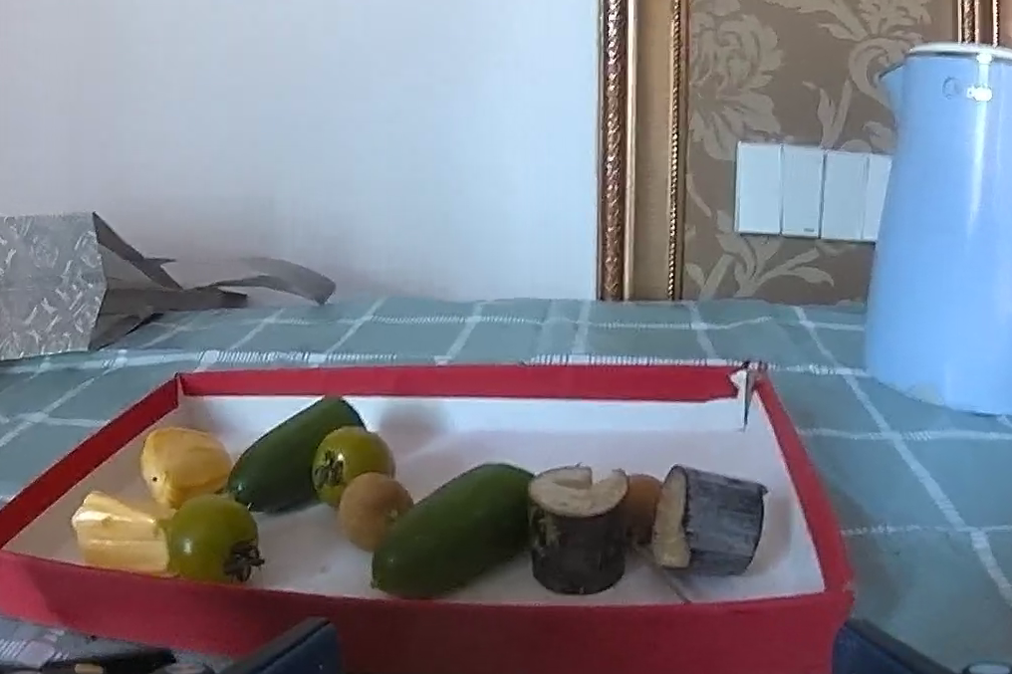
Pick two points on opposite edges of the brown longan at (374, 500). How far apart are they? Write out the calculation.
Actual size ~ 3.0 cm
Edge pixels: (344, 536), (395, 477)
Size in pixels = sqrt((395 - 344)**2 + (536 - 477)**2) = 78 px
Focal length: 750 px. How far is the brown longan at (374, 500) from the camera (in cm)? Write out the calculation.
Distance = focal length * actual size / size in pixels = 750 * 3.0 / 78 = 28.8 cm
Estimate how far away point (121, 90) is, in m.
0.71
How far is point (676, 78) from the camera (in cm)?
63.1
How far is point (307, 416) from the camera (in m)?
0.31
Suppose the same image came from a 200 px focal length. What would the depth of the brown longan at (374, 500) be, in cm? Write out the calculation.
Distance = focal length * actual size / size in pixels = 200 * 3.0 / 78 = 7.7 cm
